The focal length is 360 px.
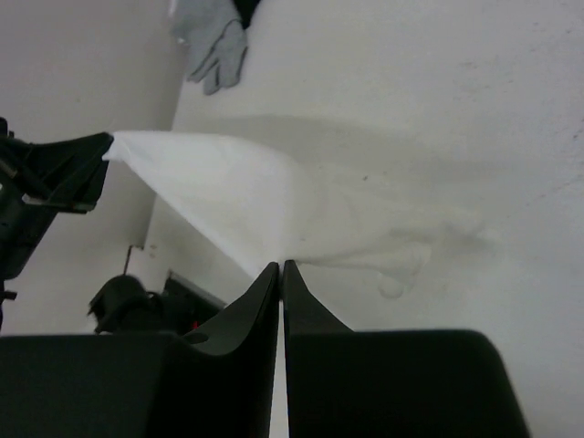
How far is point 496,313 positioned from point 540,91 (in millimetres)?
184

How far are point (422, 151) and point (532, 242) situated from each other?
13.0 centimetres

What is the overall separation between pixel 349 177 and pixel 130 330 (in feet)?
1.18

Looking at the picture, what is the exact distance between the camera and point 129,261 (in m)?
0.82

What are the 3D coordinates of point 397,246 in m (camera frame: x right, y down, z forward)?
(0.100, 0.024, 0.345)

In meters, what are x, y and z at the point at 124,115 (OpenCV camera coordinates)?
(-0.367, -0.232, 0.773)

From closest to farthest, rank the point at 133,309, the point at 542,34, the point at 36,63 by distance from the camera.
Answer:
the point at 542,34, the point at 133,309, the point at 36,63

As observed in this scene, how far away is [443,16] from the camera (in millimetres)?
360

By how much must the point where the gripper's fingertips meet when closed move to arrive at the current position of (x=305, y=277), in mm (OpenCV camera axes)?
(19, 49, 291)

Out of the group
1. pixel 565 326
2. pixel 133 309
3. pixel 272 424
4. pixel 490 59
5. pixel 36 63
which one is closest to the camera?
pixel 272 424

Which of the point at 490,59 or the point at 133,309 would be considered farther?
the point at 133,309

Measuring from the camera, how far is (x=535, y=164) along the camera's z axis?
284 millimetres

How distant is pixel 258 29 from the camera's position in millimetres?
596

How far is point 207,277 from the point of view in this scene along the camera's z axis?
590 millimetres

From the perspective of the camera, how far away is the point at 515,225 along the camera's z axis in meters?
0.29

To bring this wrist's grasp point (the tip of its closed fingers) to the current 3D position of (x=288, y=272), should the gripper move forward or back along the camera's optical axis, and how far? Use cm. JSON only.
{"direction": "back", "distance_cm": 2.1}

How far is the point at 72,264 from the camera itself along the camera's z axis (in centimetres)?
74.6

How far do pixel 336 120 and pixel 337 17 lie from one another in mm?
147

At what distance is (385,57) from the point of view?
40.3 centimetres

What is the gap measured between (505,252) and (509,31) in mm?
195

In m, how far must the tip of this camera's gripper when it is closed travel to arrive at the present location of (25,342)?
0.12

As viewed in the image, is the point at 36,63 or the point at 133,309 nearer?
the point at 133,309

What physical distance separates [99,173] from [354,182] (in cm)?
28.1

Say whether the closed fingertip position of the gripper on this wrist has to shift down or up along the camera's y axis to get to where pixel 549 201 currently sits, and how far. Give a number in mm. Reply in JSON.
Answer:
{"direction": "up", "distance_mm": 36}

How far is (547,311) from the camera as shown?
26.4cm

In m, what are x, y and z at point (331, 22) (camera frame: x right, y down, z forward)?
(0.051, -0.266, 0.474)

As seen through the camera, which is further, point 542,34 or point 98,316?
point 98,316
